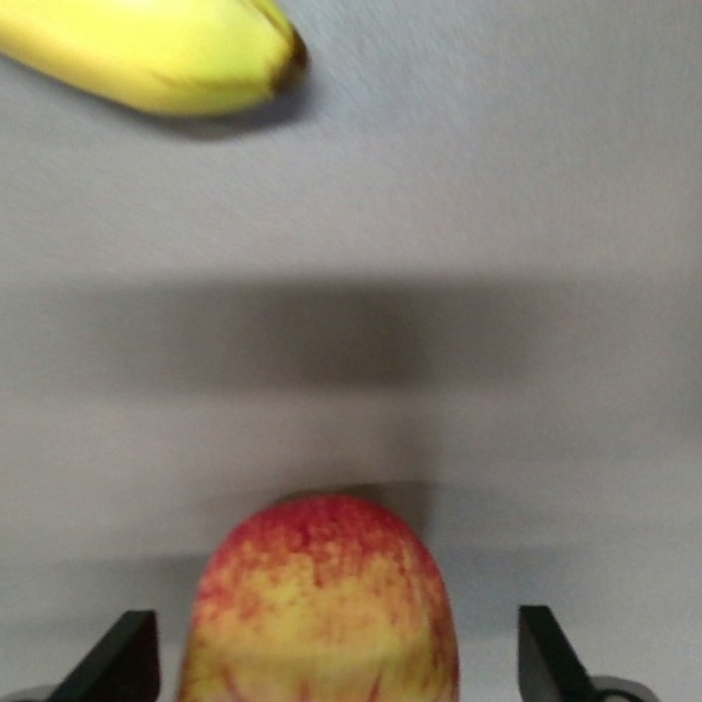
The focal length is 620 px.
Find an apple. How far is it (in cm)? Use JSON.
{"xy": [320, 648], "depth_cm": 11.8}
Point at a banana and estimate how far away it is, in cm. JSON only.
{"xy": [158, 56], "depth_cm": 10.8}
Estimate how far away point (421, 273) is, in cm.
15.4
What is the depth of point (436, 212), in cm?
14.9
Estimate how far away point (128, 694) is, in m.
0.133
